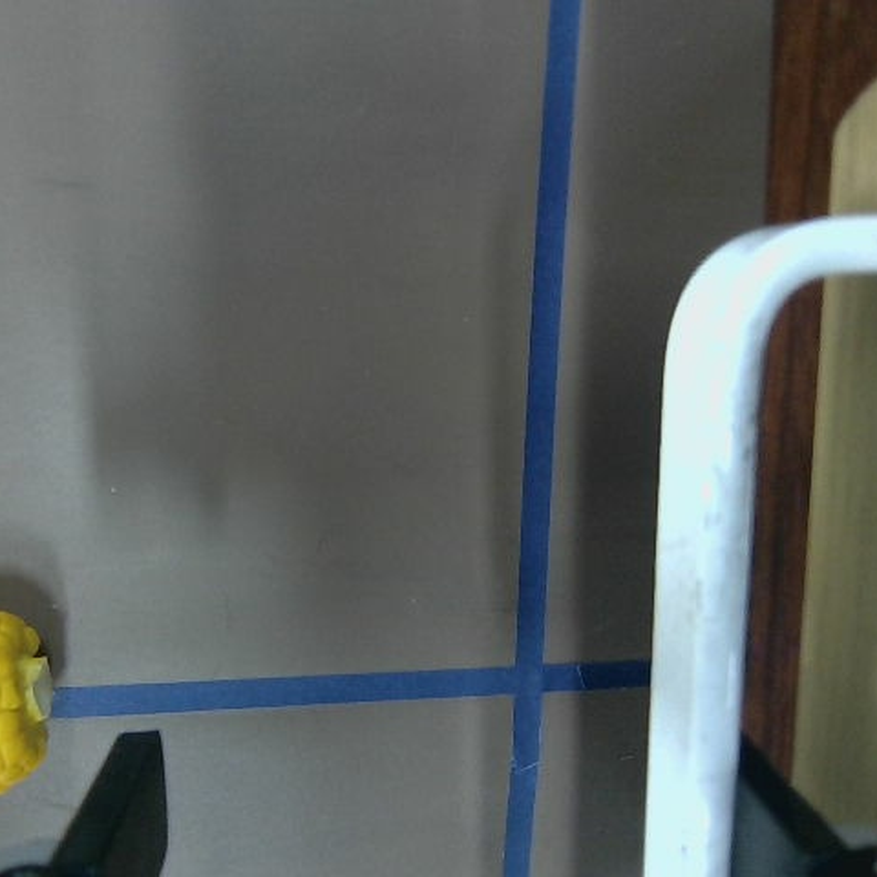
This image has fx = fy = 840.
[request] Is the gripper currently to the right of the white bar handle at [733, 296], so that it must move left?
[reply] no
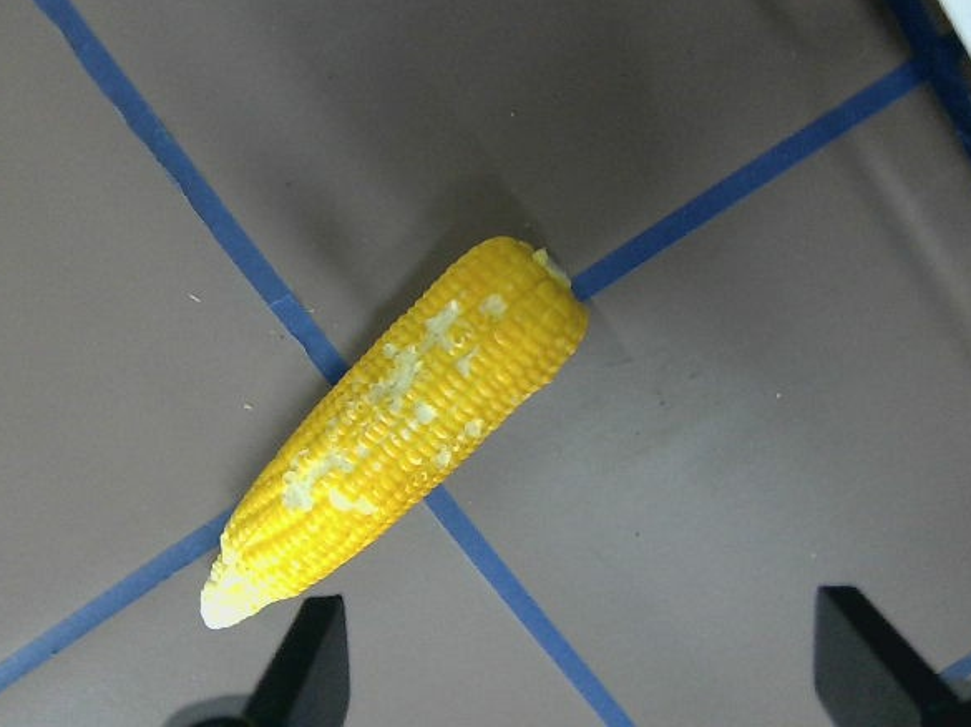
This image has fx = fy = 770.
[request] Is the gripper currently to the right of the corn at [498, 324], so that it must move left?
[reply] yes
